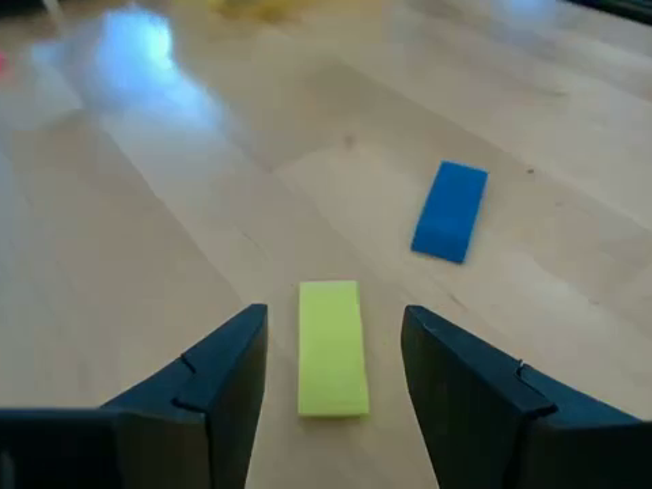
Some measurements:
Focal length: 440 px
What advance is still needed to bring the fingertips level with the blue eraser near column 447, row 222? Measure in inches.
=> 2.5 inches
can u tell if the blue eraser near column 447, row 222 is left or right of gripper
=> right
